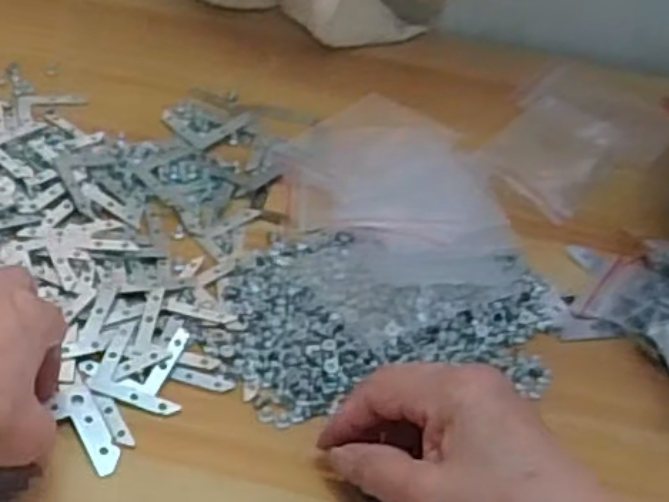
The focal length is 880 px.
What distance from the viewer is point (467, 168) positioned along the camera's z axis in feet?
1.800

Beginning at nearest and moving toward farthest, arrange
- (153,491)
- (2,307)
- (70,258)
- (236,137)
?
(2,307) < (153,491) < (70,258) < (236,137)

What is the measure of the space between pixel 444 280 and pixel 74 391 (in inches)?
8.08

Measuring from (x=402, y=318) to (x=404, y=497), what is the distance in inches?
5.33

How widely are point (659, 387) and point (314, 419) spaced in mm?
184

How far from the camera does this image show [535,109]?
0.638 metres

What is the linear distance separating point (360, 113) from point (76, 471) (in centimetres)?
32.0

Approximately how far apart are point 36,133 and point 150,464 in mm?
243

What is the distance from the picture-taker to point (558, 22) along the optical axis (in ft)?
2.356

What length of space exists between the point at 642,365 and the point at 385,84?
0.852 ft

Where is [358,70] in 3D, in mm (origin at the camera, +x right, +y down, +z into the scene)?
(13, -123, 642)

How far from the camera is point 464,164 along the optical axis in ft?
1.808

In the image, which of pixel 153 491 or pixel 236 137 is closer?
pixel 153 491

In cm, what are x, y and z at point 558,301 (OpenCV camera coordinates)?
(11.8, 2.9, 49.9)

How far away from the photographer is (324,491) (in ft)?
1.241

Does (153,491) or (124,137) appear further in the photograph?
(124,137)

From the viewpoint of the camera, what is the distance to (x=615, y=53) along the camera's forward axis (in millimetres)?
709

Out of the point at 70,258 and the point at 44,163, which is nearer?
the point at 70,258

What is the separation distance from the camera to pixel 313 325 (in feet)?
1.448

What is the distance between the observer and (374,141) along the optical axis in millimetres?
561

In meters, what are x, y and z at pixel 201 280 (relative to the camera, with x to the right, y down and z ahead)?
(-0.070, 0.016, 0.456)

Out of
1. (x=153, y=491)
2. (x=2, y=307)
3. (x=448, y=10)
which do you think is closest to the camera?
(x=2, y=307)

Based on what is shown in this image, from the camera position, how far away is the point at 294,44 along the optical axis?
2.162ft
